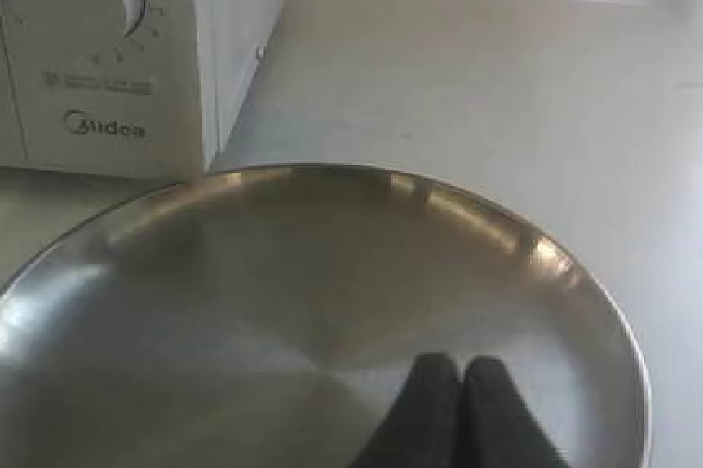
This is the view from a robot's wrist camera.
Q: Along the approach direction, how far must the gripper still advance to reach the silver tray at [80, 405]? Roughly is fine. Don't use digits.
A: Fourteen centimetres
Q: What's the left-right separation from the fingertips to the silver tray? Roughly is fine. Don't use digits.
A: Left by thirteen centimetres
